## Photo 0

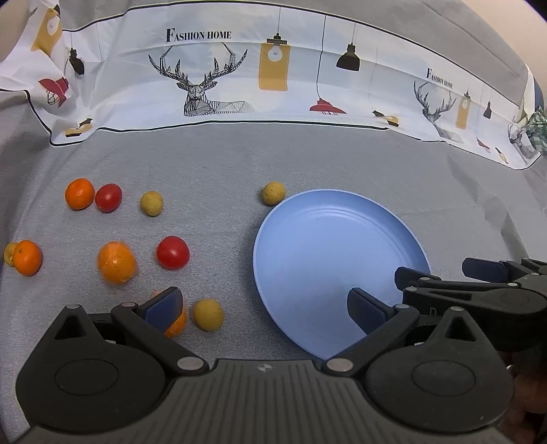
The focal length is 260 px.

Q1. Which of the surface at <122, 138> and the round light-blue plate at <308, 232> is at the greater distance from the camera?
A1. The surface at <122, 138>, I'd say.

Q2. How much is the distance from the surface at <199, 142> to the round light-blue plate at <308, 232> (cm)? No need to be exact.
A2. Estimated: 20 cm.

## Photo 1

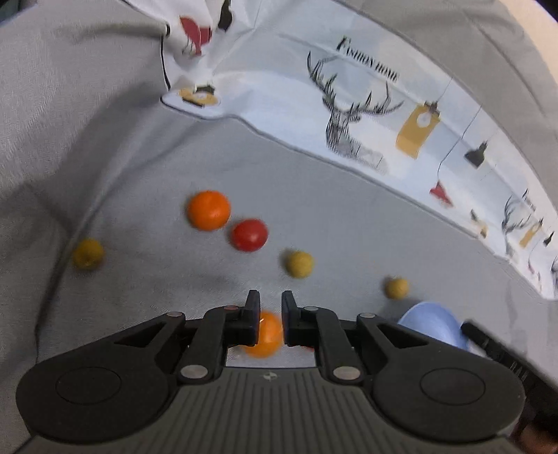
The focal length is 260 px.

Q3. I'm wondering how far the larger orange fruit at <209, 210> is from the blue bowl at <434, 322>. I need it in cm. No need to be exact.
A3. 32 cm

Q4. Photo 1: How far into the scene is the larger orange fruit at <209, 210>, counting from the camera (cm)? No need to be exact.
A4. 22 cm or so.

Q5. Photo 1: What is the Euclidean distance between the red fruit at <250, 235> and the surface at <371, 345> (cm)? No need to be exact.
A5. 17 cm

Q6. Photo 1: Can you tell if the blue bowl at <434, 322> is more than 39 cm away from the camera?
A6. Nope

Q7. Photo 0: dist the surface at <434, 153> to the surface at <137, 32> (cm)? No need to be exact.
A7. They're about 65 cm apart.

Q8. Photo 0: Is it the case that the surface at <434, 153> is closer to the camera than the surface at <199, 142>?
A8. Nope

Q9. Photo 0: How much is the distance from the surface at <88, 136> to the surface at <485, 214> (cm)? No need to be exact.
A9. approx 74 cm

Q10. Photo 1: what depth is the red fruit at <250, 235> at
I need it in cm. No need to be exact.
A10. 23 cm.

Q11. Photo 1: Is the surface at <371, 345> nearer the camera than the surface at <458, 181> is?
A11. Yep

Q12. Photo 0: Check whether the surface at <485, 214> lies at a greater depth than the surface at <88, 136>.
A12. Yep

